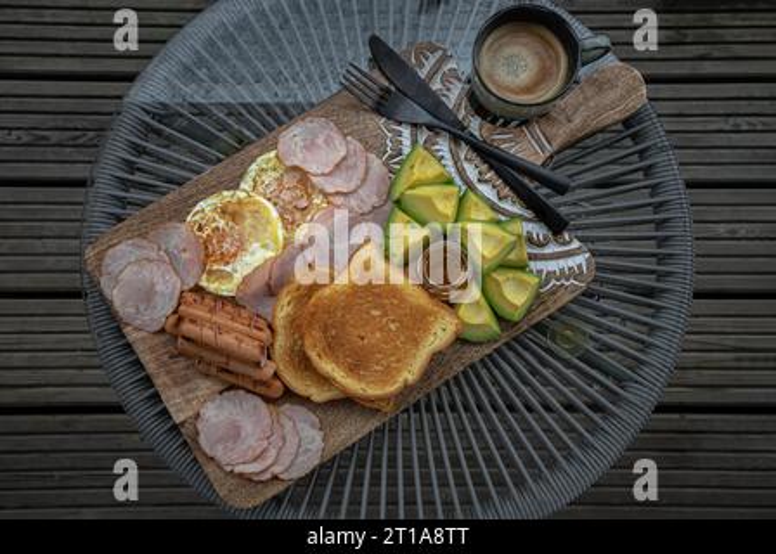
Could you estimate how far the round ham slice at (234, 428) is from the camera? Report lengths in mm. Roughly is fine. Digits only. 927
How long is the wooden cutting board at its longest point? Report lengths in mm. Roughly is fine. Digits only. 481
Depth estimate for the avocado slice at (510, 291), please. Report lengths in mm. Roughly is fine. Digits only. 949
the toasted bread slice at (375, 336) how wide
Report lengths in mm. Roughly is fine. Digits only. 126
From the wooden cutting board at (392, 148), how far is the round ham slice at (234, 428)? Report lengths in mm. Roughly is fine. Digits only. 267
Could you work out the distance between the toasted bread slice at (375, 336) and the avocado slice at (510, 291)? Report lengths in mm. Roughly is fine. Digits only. 116
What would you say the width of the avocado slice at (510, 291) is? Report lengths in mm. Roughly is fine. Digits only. 40
